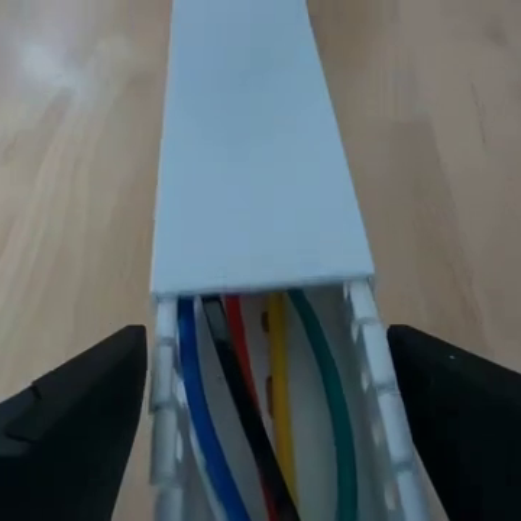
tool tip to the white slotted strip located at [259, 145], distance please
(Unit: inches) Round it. 2
